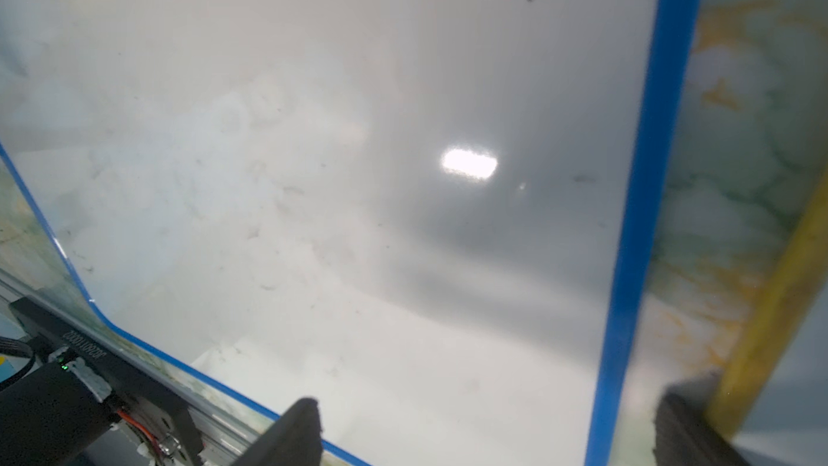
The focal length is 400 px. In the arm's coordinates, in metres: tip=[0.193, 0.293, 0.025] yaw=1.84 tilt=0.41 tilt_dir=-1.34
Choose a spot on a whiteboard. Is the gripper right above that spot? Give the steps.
Whiteboard: pixel (312, 61)
Spot straight below the gripper: (501, 357)
Offset right in the picture ≈ -0.048 m
Offset up in the picture ≈ 0.073 m
Picture right, in the arm's axes = (cos(yaw), sin(yaw)) = (cos(1.84), sin(1.84)) = (-0.266, 0.964)
Picture up, in the arm's axes = (-sin(yaw), cos(yaw)) = (-0.964, -0.266)
Move = offset right · picture right + offset up · picture up = -0.048 · (-0.266, 0.964) + 0.073 · (-0.964, -0.266) = (-0.058, -0.066) m
Target = tip + move = (0.193, 0.293) + (-0.058, -0.066) = (0.135, 0.227) m
Distance to move = √((-0.058)² + (-0.066)²) = 0.088 m
Lined up (within 0.02 m)? 0.088 ≥ 0.02, so no
